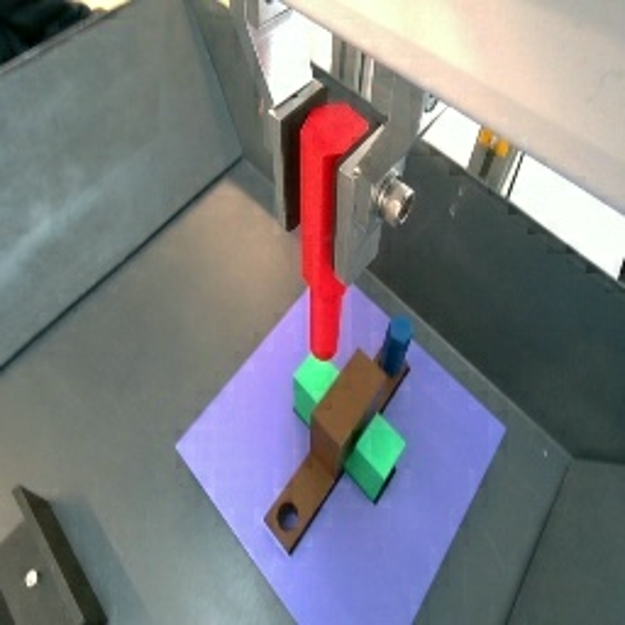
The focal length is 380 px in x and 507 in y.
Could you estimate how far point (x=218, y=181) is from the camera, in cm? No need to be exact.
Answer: 58 cm
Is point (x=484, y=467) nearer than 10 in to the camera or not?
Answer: no
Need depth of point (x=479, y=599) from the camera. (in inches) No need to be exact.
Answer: 14 in
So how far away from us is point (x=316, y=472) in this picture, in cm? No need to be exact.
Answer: 34 cm
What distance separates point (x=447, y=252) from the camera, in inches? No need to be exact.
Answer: 16 in
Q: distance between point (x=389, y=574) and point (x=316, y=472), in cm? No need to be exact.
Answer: 9 cm
